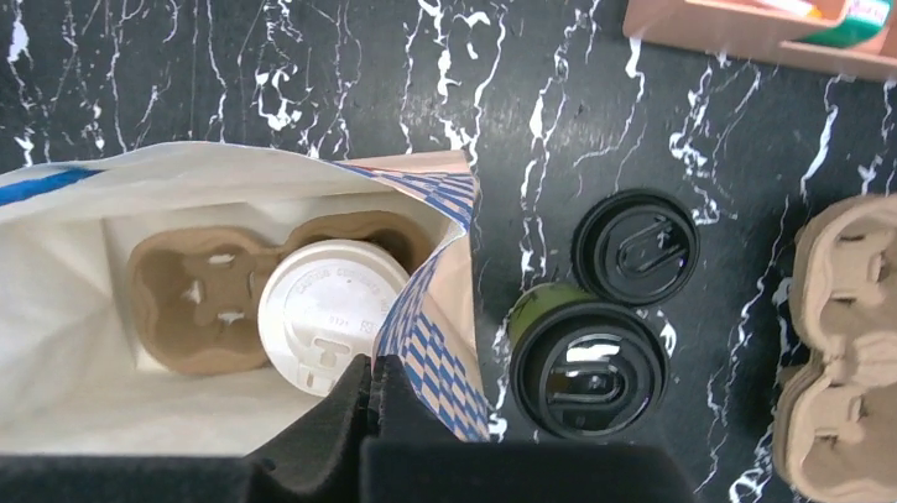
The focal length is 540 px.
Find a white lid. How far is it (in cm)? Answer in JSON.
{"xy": [337, 283], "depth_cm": 27.7}
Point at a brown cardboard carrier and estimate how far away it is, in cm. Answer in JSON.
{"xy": [850, 410], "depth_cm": 39.8}
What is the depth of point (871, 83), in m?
0.358
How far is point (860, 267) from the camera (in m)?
0.373
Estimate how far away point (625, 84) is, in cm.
36.6
